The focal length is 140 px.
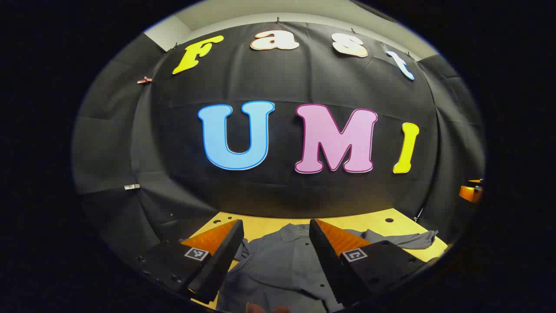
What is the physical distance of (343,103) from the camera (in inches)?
19.59

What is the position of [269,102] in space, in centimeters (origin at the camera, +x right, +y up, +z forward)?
(-3.6, 26.4, 52.1)

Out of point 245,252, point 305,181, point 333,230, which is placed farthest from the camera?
point 305,181

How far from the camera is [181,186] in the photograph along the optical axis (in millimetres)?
653

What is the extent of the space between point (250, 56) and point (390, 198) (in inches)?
44.63

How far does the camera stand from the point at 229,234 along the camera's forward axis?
10.9 cm

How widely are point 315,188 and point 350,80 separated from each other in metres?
0.594

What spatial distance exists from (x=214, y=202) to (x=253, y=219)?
9.53 inches

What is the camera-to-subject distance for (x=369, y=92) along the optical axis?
0.470 m

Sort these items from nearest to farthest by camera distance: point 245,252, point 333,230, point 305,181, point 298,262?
point 333,230 < point 298,262 < point 245,252 < point 305,181

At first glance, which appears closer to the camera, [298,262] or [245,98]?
[298,262]

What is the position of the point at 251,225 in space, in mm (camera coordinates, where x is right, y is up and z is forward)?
(-132, -374, 612)

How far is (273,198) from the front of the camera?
639 millimetres

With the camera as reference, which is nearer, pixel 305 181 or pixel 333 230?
pixel 333 230

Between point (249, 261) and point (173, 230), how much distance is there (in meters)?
0.580

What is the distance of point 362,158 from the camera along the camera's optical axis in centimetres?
53.6

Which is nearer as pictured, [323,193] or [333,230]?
[333,230]

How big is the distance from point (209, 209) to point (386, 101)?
1.177 metres

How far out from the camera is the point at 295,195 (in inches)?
24.46

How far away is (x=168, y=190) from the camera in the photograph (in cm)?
61.1

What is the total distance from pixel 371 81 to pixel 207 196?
3.599 ft

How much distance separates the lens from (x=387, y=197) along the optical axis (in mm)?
581

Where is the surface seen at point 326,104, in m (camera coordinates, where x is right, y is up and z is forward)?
(0.199, 0.258, 0.506)
